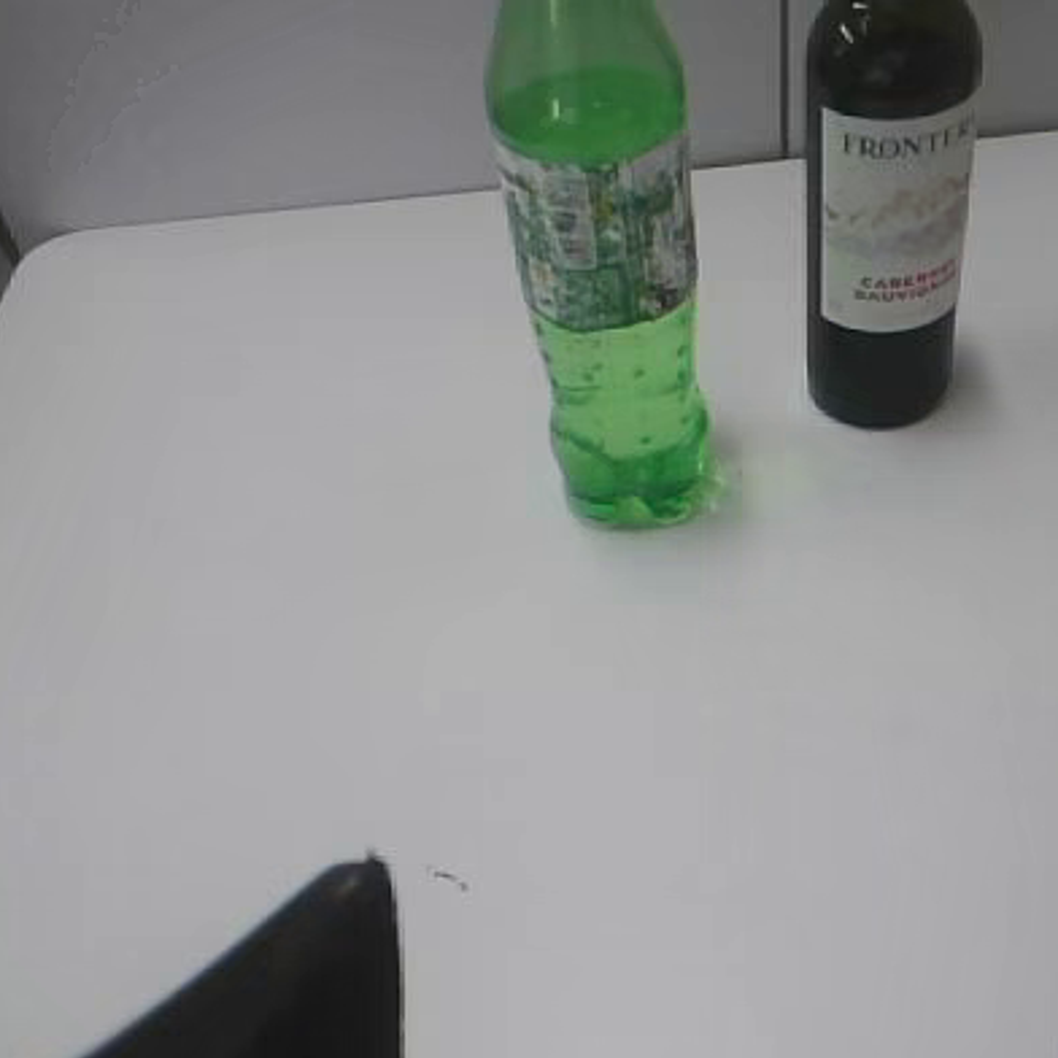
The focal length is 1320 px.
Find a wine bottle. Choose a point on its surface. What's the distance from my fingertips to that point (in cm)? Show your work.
Where the fingertips would meet: pixel (732, 966), depth ≈ 12.0 cm
Wine bottle: pixel (889, 209), depth ≈ 46.1 cm
Ahead = object depth − fingertip depth = 46.1 − 12.0 = 34.1 cm
Right of the fingertips ≈ 6.1 cm
Down from the fingertips ≈ -17.1 cm
Total distance = √(ahead² + right² + down²) = √(34.1² + 6.1² + (-17.1)²) = 38.6 cm
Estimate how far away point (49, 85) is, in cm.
63.3
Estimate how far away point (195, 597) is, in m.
0.493
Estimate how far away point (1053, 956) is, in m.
0.380
